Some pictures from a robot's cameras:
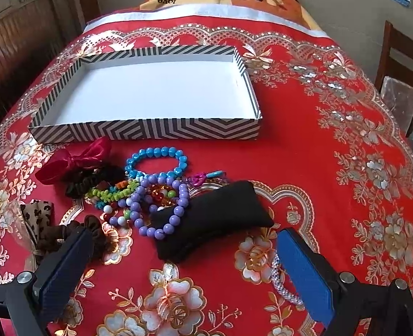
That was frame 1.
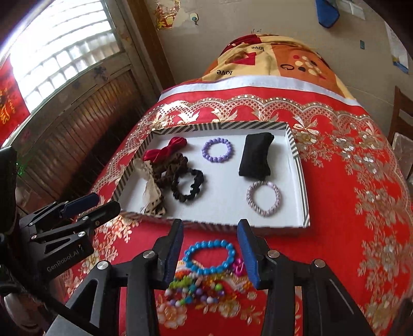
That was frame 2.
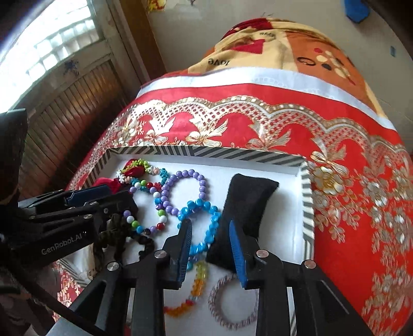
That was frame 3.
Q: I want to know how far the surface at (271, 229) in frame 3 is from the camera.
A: approx. 16.1cm
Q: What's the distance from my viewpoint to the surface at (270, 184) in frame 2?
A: approx. 24.2cm
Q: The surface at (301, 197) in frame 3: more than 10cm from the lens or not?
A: yes
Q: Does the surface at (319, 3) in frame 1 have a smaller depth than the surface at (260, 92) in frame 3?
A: no
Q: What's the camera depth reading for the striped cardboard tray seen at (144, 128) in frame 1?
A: approx. 26.4cm
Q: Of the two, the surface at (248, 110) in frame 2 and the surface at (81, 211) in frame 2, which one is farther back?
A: the surface at (248, 110) in frame 2
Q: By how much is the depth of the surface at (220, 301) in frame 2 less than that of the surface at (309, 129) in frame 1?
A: 14.6cm
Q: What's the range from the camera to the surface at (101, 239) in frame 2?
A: approx. 26.2cm
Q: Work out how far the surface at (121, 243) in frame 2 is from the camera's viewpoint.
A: approx. 24.8cm
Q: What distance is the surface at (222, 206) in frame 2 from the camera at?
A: approx. 24.8cm
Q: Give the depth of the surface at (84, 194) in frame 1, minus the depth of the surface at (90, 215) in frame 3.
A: 14.6cm
